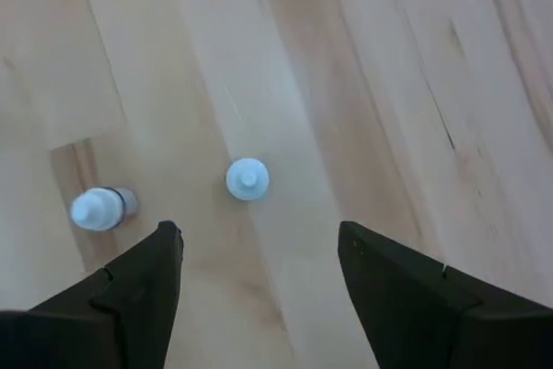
Sweeping the small white-capped bottle at (105, 204) closer to the white cap at (246, 176): fingers go on which side of the small white-capped bottle at (105, 204), left or right, in the camera view?

left

After a quarter turn clockwise, is the small white-capped bottle at (105, 204) below or above the white cap at (246, 176)?

above

